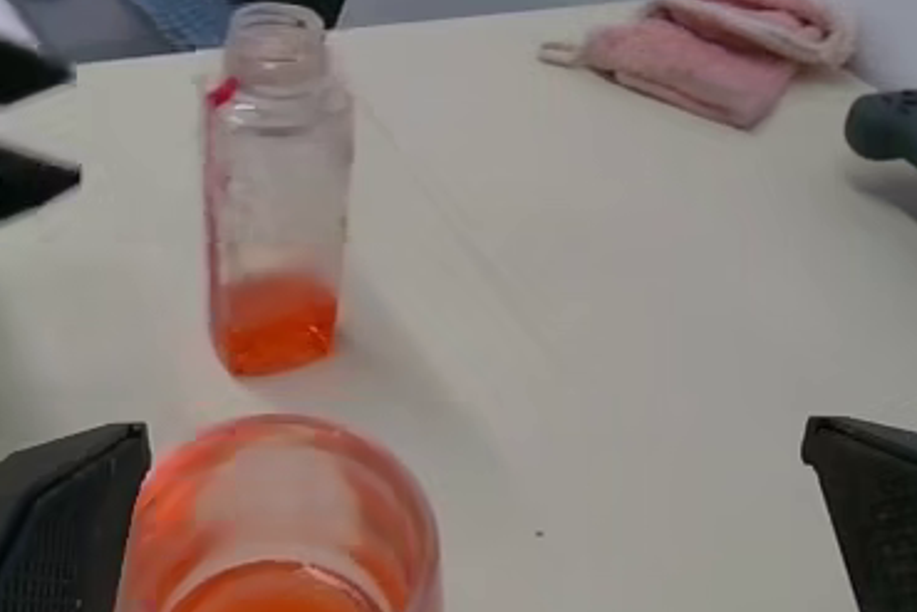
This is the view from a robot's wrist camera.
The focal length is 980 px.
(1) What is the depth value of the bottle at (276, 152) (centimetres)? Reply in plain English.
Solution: From the viewpoint of this photo, the bottle at (276, 152) is 36.3cm away.
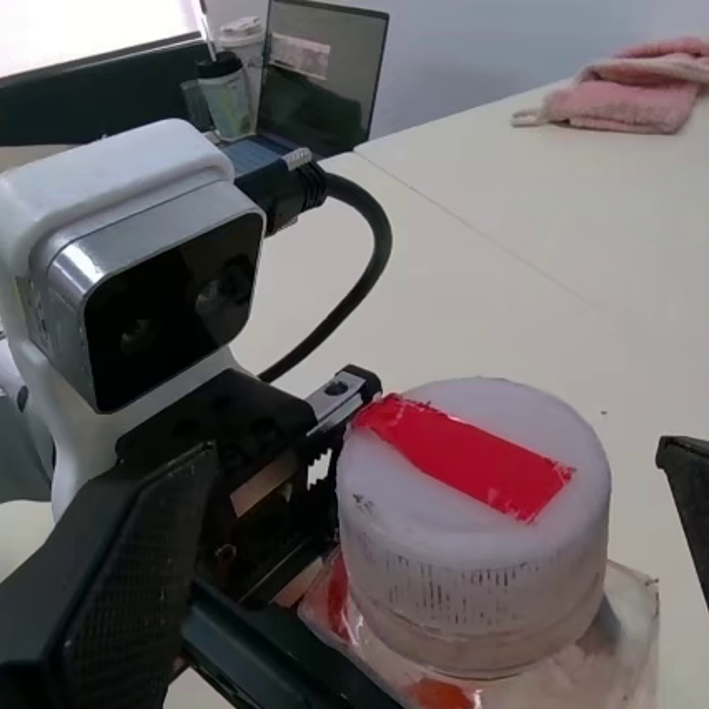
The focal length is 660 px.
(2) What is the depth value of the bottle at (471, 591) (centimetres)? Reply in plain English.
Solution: From the viewpoint of this photo, the bottle at (471, 591) is 8.4cm away.
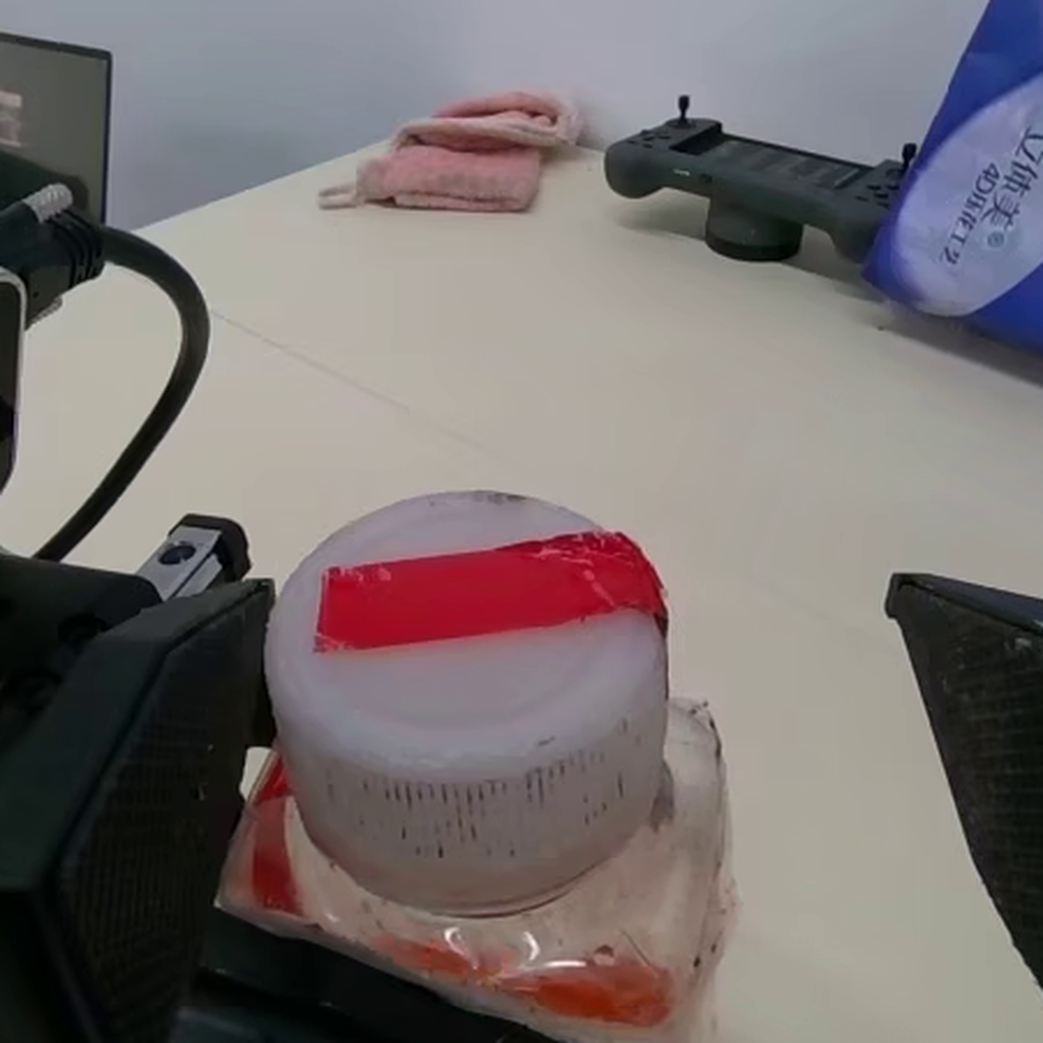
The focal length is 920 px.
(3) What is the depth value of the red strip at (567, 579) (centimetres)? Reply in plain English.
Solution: From the viewpoint of this photo, the red strip at (567, 579) is 9.8cm away.
